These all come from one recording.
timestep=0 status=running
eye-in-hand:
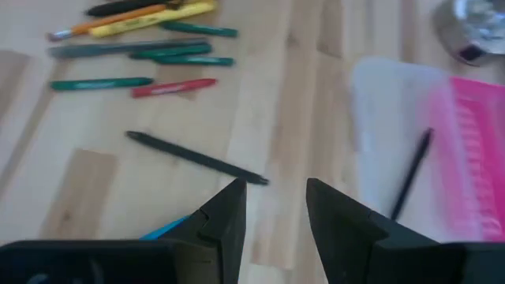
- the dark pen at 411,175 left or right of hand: right
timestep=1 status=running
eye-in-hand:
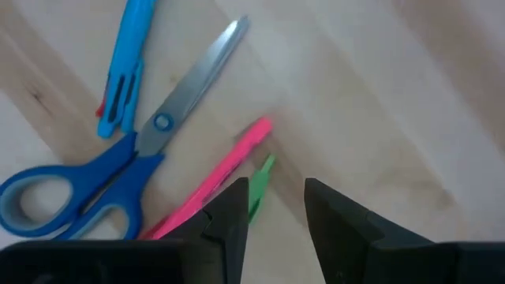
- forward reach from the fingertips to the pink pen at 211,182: 0.038 metres
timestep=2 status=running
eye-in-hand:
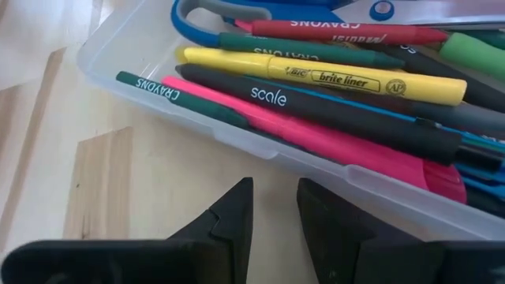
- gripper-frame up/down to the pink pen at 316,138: 0.024 metres up
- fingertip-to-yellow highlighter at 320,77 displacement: 0.016 metres right, 0.045 metres up, 0.006 metres forward
